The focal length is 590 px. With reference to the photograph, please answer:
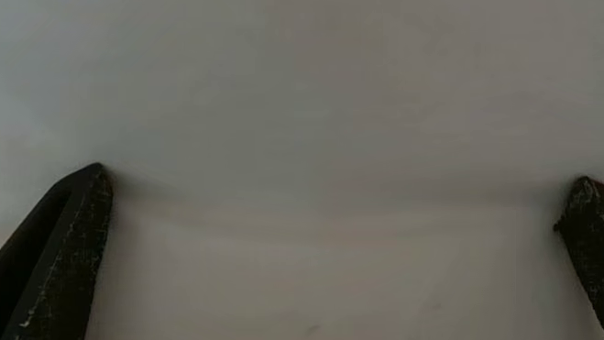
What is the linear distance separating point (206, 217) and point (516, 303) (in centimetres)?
7.2

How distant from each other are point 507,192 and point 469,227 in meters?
0.01

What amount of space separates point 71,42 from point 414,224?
0.08 meters

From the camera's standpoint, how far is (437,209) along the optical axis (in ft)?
0.44

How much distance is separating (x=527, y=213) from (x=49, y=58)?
4.22 inches

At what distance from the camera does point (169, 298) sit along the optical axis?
4.75 inches

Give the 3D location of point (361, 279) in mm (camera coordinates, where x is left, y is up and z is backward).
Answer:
(-13, -24, -129)

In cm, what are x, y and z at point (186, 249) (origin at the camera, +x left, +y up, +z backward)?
(2.6, -1.8, -13.0)

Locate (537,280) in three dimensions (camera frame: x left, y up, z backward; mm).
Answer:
(-53, -25, -130)

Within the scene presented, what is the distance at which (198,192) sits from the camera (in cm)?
12.8

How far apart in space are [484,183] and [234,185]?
0.05m

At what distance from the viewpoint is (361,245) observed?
0.13 meters

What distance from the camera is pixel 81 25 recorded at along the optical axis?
4.45 inches

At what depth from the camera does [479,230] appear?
13.5 centimetres

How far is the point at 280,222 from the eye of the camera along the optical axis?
0.13 m

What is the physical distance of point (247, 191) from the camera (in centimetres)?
12.6

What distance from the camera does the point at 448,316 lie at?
12.6cm

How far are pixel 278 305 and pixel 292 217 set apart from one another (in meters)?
0.02
